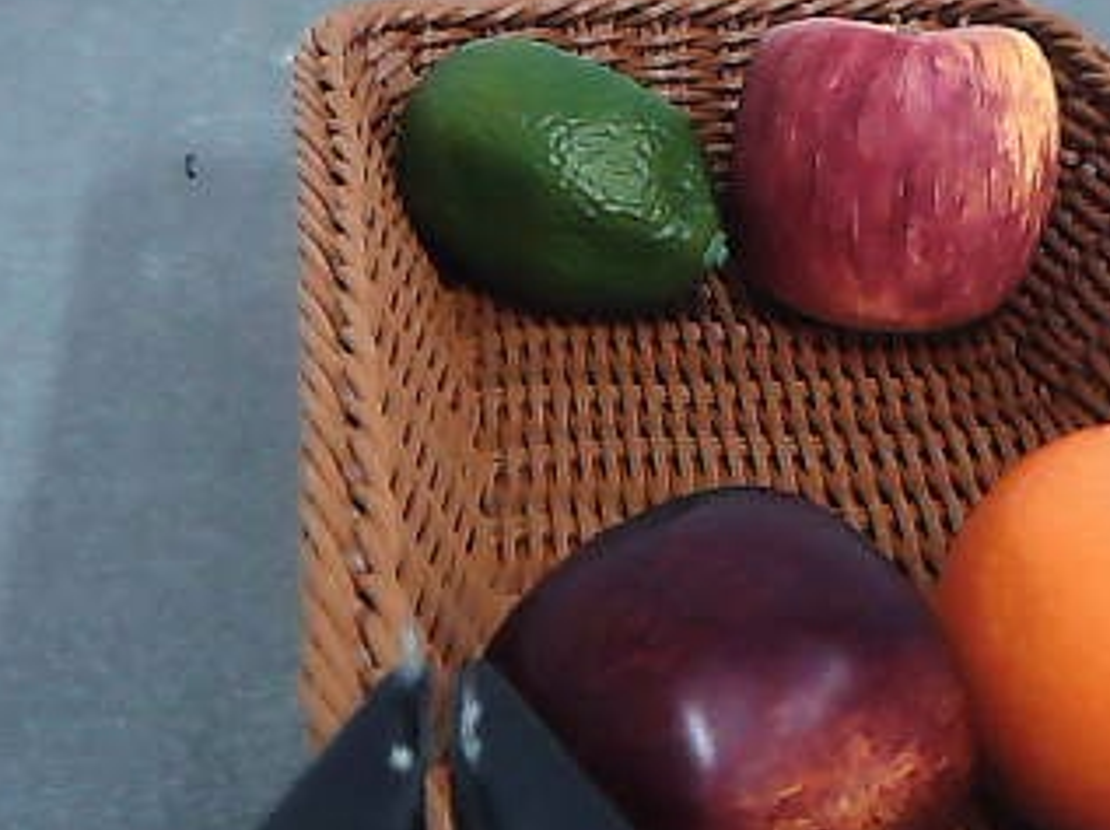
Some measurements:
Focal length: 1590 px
For my lab report, what is the width of the red apple at (894, 152)? Answer in mm. Answer in JSON.
=> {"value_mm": 68}
At what distance from the camera does the red apple at (894, 152) appear? Answer in mm. Answer in JSON.
=> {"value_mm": 333}
teleop here, will the green avocado-like fruit fit between the pads at 100 millimeters open? Answer in JSON.
=> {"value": true}
